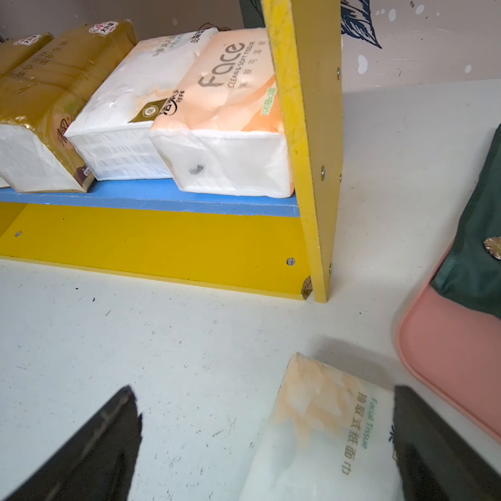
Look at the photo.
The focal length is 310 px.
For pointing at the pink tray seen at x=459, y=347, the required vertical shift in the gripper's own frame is down.
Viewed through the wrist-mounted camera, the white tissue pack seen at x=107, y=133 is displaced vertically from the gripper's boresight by 1.8 in up.
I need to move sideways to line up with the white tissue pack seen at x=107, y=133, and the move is 4.4 in to the left.
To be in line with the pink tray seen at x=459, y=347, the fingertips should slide 6.6 in to the right.
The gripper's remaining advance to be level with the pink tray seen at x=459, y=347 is 5.1 in.
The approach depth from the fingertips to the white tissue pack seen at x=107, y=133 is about 6.3 in.
